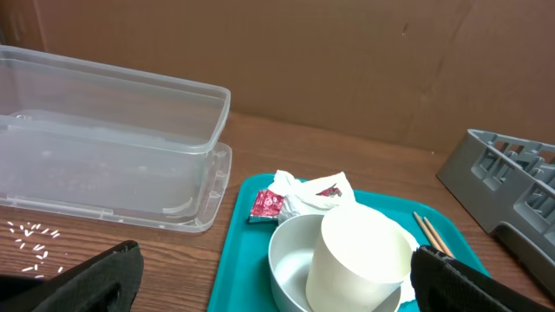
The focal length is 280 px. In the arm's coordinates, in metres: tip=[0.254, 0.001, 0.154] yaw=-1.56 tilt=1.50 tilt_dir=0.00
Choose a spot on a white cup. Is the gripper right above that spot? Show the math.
White cup: at (361, 260)
Going straight down, the gripper lands: below the image
Error right in the image: about 0.078 m
Error up in the image: about 0.071 m
Image right, in the arm's axes = (cos(yaw), sin(yaw)) = (cos(-1.56), sin(-1.56)) = (0.011, -1.000)
Image up, in the arm's axes = (-sin(yaw), cos(yaw)) = (1.000, 0.011)
Move = error right * image right + error up * image up = 0.078 * (0.011, -1.000) + 0.071 * (1.000, 0.011) = (0.072, -0.077) m
New position = tip + move = (0.254, 0.001) + (0.072, -0.077) = (0.326, -0.076) m
Length of the move = sqrt(0.072^2 + (-0.077)^2) = 0.105 m
Lined up (within 0.02 m)? 0.105 >= 0.02, so no
